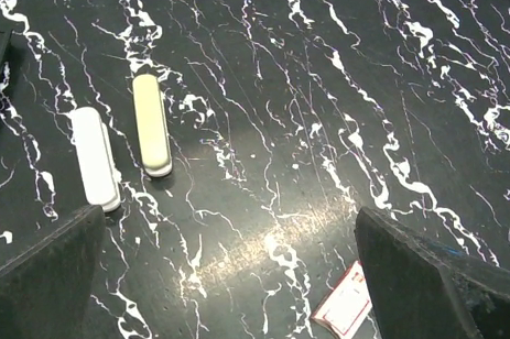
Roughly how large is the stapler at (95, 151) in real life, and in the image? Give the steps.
True span ≈ 11.1 cm
Endpoints: (86, 107), (108, 212)
Span in pixels = √((108 − 86)² + (212 − 107)²) = 107 px
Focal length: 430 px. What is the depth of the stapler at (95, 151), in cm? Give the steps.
Distance from the camera = focal length × true span / span in pixels = 430 × 11.1 / 107 = 44.6 cm
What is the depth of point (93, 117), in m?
0.446
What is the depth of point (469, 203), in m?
0.476
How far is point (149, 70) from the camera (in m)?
0.528
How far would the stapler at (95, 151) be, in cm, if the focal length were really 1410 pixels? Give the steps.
Distance from the camera = focal length × true span / span in pixels = 1410 × 11.1 / 107 = 146.3 cm
